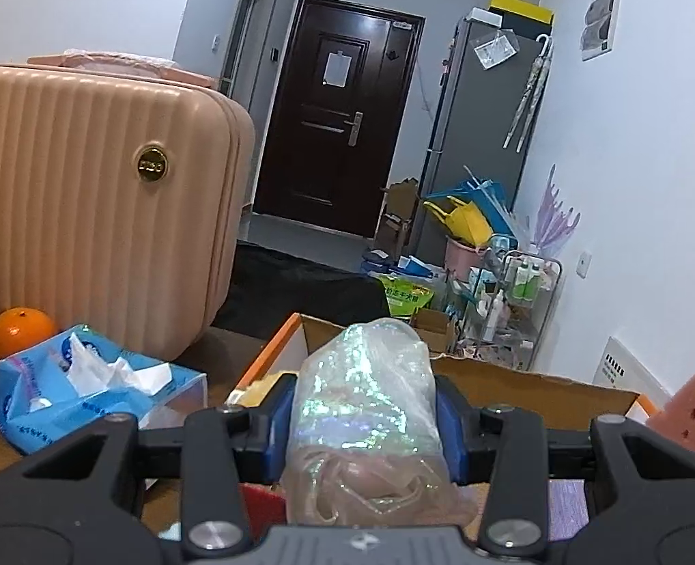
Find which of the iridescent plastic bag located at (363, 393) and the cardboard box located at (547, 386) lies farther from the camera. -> the cardboard box
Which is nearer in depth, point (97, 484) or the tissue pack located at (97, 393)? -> point (97, 484)
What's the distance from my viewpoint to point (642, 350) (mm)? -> ~1198 mm
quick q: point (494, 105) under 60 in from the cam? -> nope
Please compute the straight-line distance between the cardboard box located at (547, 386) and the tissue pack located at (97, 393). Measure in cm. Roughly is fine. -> ~36 cm
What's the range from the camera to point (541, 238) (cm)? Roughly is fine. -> ~221 cm
